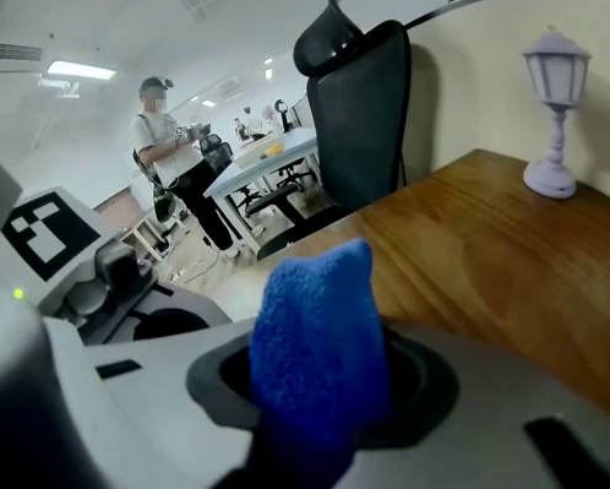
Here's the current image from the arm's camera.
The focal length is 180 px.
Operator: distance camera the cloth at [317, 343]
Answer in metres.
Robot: 0.068 m
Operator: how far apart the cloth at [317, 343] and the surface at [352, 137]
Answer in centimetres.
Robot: 53.5 cm
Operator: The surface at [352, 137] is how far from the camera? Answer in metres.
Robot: 0.460 m
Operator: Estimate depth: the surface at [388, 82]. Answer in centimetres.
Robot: 25.6 cm
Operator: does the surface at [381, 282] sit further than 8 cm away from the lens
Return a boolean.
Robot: true
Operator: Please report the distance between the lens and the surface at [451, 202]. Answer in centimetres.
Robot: 18.5 cm
